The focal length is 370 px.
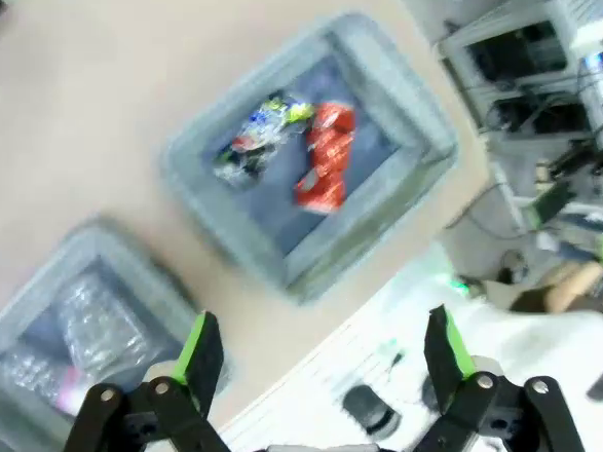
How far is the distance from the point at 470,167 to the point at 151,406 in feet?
1.88

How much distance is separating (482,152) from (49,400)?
730 mm

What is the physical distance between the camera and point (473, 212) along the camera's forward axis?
180.1cm

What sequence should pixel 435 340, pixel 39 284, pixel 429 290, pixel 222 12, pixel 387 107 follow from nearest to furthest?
pixel 435 340 → pixel 39 284 → pixel 222 12 → pixel 387 107 → pixel 429 290

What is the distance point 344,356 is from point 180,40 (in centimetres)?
59.5

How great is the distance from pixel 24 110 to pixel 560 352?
2.279 ft

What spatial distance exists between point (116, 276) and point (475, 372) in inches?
15.03

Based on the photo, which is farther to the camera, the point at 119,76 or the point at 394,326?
the point at 394,326

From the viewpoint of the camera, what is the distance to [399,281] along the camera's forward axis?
0.69 metres

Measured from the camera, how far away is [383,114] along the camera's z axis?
17.59 inches

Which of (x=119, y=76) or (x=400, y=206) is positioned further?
(x=400, y=206)

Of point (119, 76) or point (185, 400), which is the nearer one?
point (185, 400)

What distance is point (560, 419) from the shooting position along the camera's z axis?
0.07 m

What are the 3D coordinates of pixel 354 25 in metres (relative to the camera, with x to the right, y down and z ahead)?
(0.059, -0.221, 0.367)

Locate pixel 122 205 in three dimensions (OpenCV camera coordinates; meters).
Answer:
(-0.196, -0.022, 0.377)

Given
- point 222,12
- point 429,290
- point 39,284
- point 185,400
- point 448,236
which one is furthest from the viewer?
point 448,236

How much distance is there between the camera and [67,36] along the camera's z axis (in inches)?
12.70

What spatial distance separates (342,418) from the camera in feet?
2.30

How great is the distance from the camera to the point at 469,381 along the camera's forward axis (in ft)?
0.30

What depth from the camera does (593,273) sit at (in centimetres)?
107.0

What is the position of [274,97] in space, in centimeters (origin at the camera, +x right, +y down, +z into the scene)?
(-2.9, -14.2, 39.4)

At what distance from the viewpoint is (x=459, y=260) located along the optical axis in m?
1.81

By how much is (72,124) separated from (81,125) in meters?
0.01
